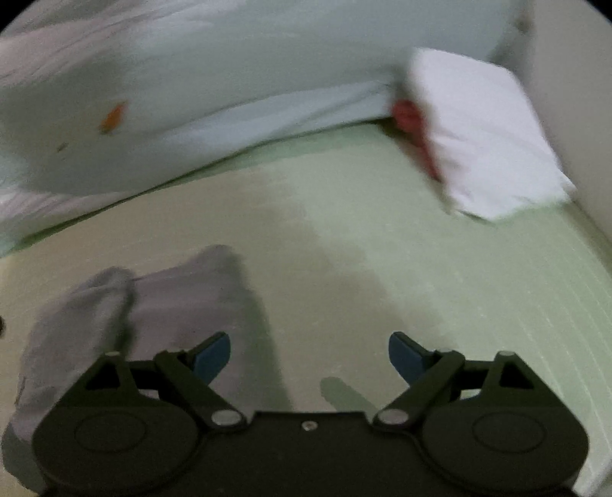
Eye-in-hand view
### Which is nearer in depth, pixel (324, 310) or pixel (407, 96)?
Pretty sure it's pixel (324, 310).

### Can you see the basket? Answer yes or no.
no

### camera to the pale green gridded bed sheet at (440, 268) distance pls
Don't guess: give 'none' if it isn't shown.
Close to 25.6 cm.

